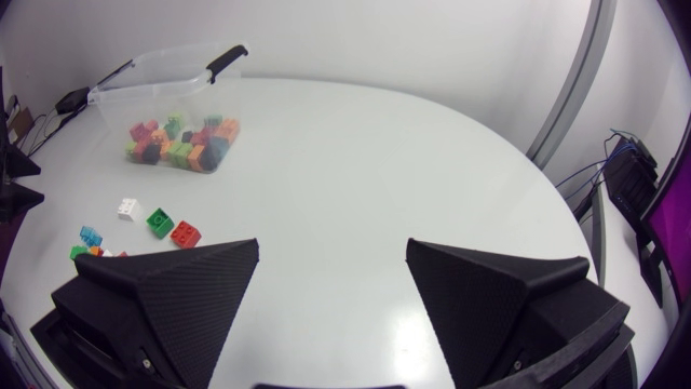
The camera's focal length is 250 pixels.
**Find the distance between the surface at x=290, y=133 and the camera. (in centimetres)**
about 44.1 cm

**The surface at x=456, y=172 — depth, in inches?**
about 16.0 in

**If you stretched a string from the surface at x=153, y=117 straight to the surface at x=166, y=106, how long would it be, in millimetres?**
about 38 mm

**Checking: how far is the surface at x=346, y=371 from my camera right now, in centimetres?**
about 18.9 cm

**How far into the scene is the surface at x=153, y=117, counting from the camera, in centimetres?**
about 27.7 cm

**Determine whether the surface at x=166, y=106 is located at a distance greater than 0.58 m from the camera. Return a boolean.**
false

